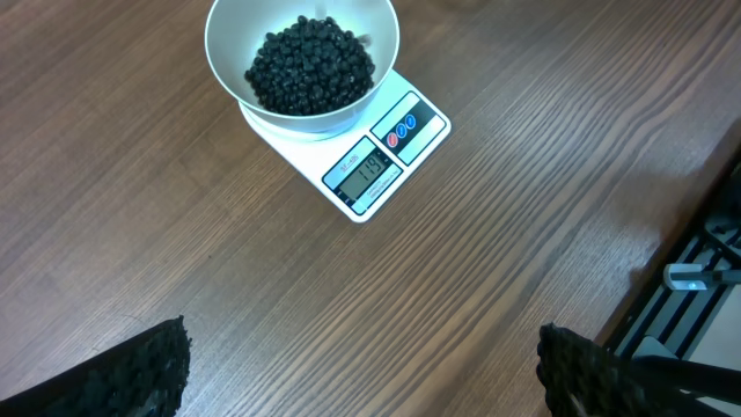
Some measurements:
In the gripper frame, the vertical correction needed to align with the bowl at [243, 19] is 79 mm up.
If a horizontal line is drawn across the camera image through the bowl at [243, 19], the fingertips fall below it.
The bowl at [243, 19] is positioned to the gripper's left.
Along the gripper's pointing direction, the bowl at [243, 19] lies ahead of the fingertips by 325 mm.
